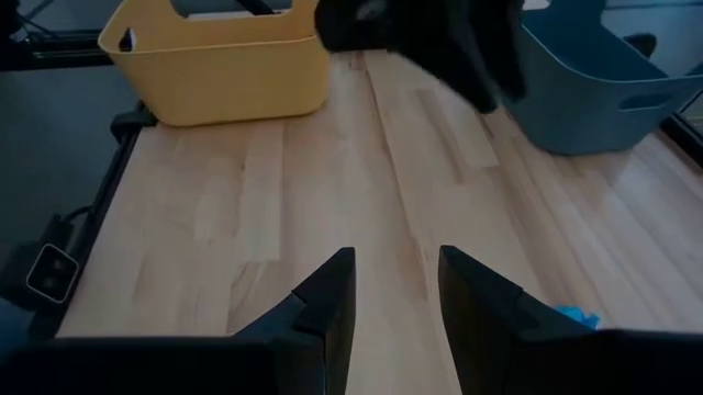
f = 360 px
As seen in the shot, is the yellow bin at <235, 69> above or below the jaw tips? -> Above
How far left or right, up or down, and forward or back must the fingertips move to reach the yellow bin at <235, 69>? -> Left by 15.4 cm, up by 5.1 cm, forward by 35.6 cm
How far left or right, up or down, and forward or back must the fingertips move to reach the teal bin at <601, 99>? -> Right by 25.1 cm, up by 2.3 cm, forward by 29.6 cm
